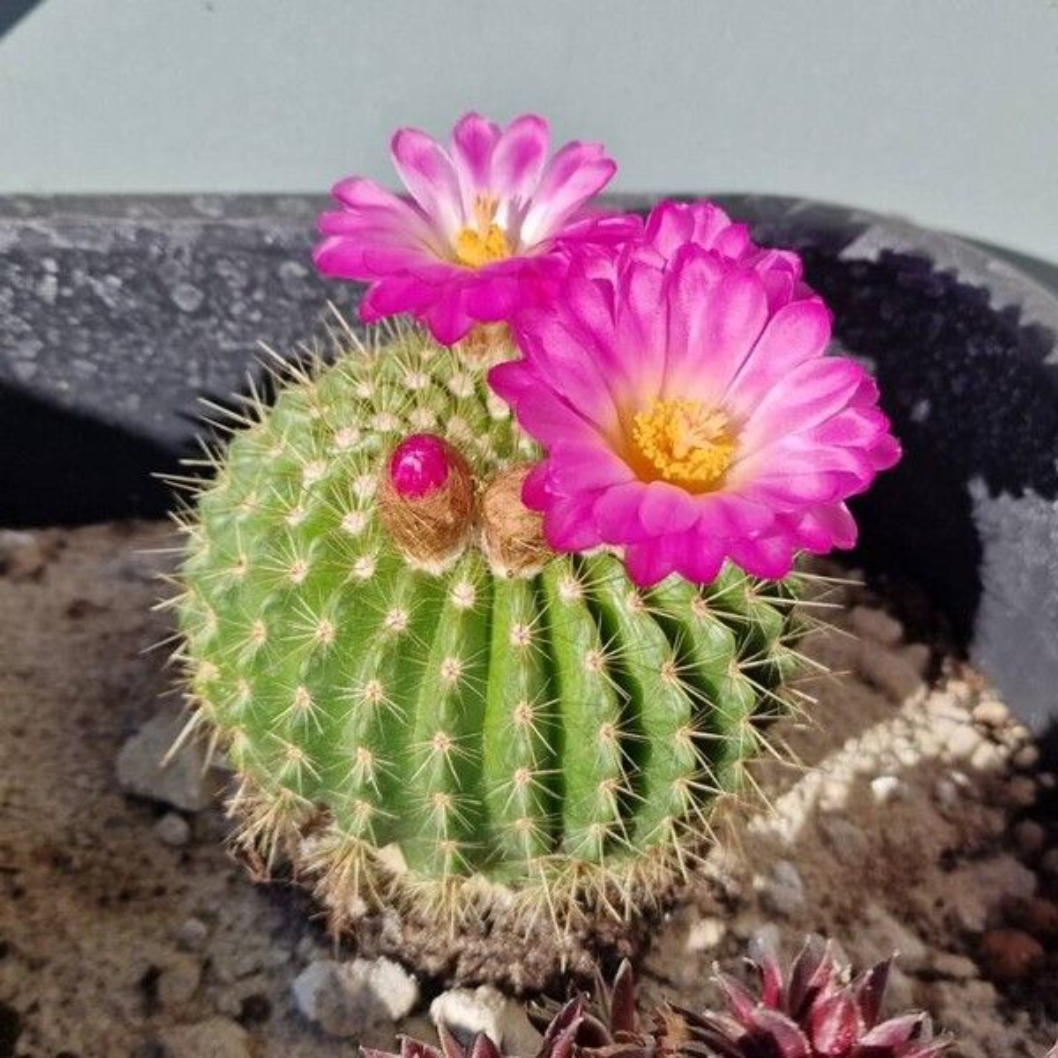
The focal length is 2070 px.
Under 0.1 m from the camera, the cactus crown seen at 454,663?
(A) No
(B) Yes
(A)
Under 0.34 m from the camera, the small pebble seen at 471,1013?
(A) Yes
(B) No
(A)
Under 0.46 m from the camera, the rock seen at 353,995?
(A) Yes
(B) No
(A)
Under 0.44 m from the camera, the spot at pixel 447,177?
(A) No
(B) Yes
(B)
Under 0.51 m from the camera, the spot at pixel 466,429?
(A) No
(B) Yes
(B)
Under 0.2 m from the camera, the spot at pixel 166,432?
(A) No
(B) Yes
(A)
